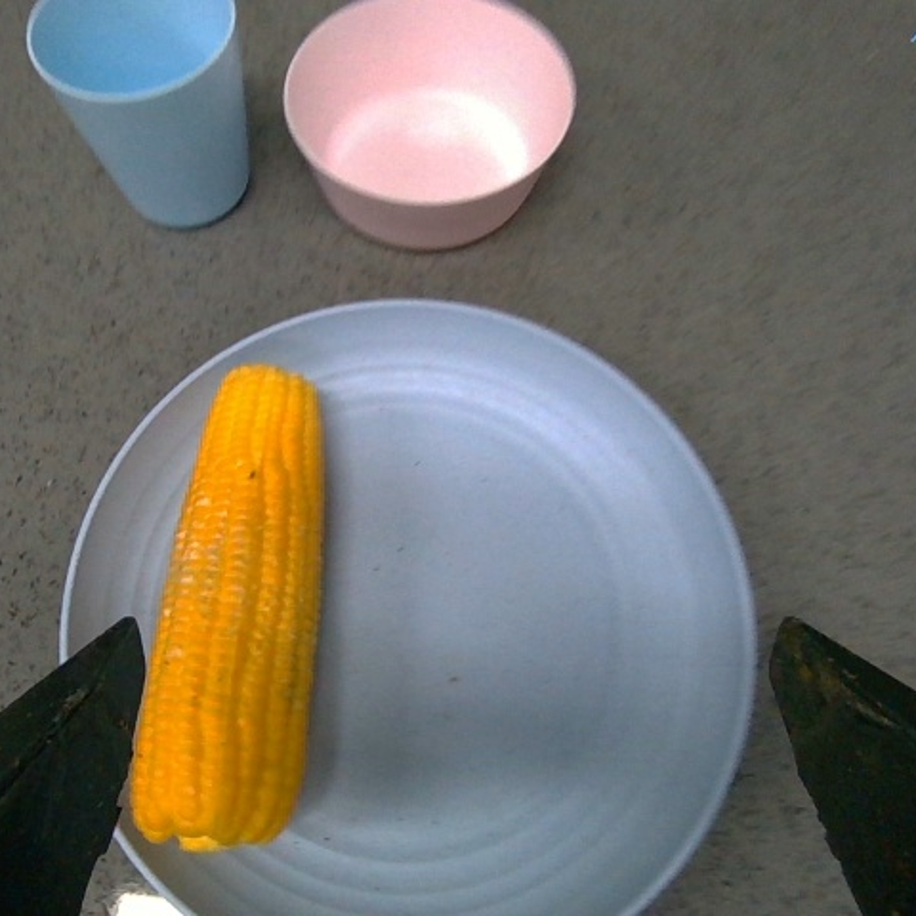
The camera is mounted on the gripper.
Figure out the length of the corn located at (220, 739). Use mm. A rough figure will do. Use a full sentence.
The true length of the corn located at (220, 739), not its pixel size, is 152 millimeters.
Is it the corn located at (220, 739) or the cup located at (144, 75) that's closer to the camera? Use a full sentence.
Of the corn located at (220, 739) and the cup located at (144, 75), the one in front from the camera's view is the corn.
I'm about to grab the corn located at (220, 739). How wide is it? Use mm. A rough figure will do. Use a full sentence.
The corn located at (220, 739) is roughly 47 millimeters across.
